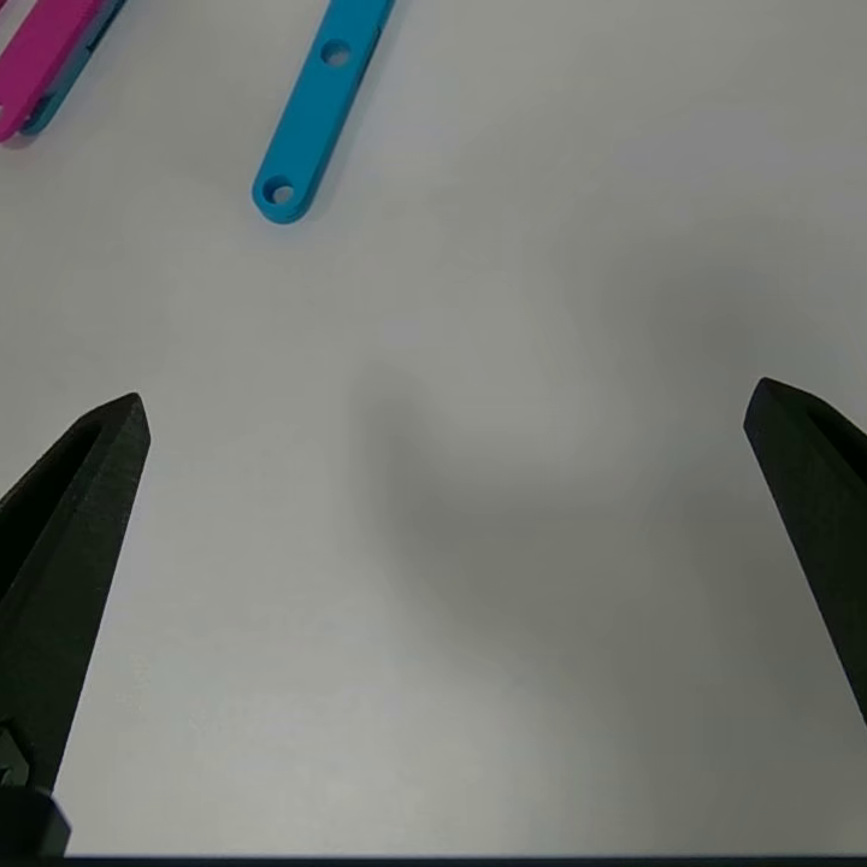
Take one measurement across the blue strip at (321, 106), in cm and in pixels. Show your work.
Real span: about 1.9 cm
Edges: (291, 94), (346, 116)
Apparent span = sqrt((346 - 291)^2 + (116 - 94)^2) = 59 px
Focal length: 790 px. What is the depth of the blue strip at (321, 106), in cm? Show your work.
Depth = focal length * real span / apparent span = 790 * 1.9 / 59 = 25.4 cm
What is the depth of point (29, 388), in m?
0.252
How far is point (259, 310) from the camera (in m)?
0.246
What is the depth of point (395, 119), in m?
0.252
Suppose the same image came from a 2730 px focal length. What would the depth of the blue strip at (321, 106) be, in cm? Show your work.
Depth = focal length * real span / apparent span = 2730 * 1.9 / 59 = 87.9 cm
